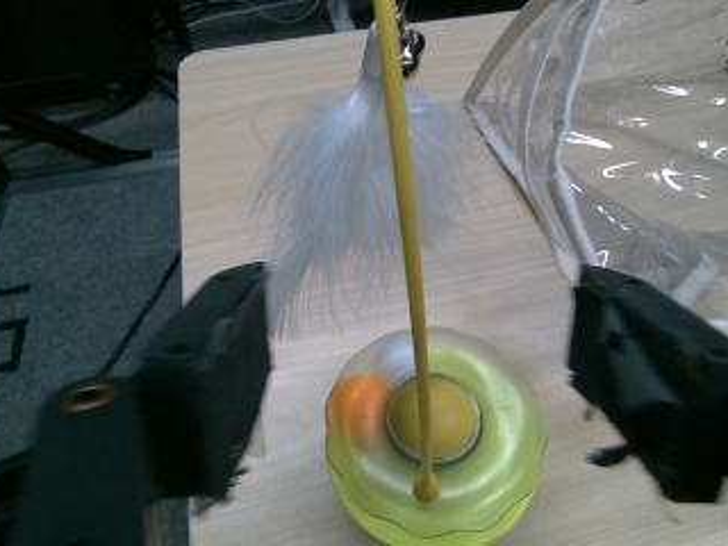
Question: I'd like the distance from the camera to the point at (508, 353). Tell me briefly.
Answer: About 26.6 cm.

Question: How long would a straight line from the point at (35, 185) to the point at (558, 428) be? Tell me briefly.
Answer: 144.1 cm or so.

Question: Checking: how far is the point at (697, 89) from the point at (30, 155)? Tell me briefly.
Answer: Estimated: 152.3 cm.

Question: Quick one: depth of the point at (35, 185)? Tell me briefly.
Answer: Approximately 128.8 cm.

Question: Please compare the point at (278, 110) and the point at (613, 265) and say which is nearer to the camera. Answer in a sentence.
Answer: That would be the point at (613, 265).

